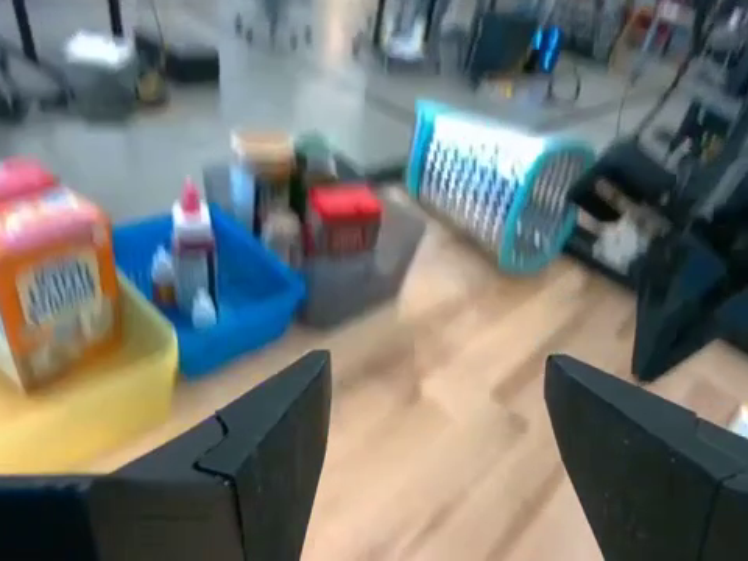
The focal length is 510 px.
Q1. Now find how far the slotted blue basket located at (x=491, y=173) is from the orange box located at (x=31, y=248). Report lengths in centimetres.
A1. about 42.0 centimetres

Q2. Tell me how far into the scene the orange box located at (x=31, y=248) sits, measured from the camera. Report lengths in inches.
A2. about 11.5 inches

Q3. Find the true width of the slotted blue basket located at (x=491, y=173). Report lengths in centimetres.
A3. about 13.1 centimetres

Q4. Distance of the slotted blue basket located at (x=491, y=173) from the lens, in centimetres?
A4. about 54.9 centimetres

